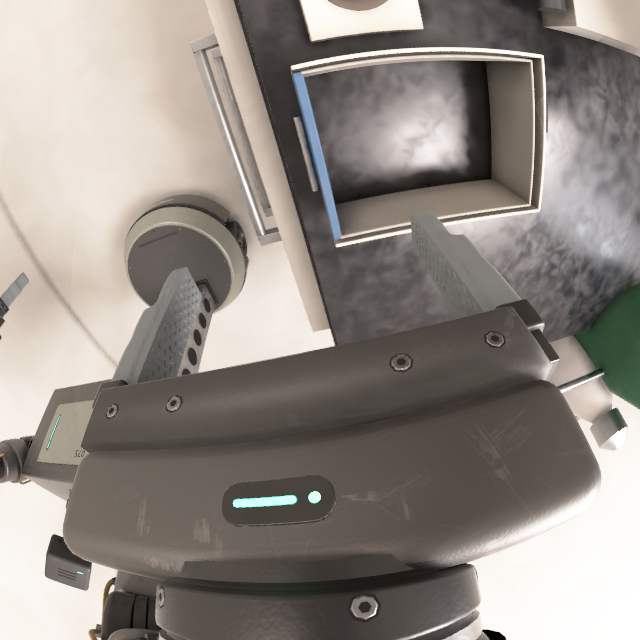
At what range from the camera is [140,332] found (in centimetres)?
11.3

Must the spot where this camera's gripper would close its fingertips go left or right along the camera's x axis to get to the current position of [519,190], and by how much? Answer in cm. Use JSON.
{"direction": "right", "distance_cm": 29.5}

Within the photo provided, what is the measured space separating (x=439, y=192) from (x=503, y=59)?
22.2 centimetres

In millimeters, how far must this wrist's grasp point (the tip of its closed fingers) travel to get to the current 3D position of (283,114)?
333

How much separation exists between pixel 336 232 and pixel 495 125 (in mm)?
304

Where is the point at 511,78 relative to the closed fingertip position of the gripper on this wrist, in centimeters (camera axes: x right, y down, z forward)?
(25.8, -28.1, 12.4)

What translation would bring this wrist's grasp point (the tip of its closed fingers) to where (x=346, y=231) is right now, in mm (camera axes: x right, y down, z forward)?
(43, -79, 236)

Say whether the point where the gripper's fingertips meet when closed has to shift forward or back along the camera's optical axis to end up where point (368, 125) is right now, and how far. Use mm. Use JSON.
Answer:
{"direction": "forward", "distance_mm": 236}

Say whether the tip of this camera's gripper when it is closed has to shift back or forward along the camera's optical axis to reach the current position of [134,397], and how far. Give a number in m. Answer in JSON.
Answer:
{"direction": "back", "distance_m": 0.080}

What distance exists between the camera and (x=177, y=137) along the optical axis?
1048 millimetres

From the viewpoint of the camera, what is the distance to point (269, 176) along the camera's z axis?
53.1 cm

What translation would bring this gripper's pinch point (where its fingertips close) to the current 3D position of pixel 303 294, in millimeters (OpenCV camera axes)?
(-27, -26, 566)

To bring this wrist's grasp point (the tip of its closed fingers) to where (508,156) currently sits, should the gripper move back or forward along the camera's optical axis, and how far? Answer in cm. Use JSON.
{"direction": "forward", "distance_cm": 21.2}

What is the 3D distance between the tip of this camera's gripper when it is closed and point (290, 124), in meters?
0.331

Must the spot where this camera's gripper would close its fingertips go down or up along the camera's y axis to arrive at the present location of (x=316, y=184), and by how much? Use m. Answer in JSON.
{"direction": "up", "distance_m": 0.140}

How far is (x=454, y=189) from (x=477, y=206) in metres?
0.069

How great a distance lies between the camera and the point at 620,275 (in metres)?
0.595

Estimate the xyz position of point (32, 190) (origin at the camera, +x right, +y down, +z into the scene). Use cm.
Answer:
(-144.6, -65.1, 103.5)

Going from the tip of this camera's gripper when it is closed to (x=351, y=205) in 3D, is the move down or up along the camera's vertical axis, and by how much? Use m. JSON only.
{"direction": "up", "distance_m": 0.136}

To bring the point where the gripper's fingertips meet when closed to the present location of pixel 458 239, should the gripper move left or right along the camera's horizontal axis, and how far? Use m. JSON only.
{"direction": "right", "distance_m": 0.063}
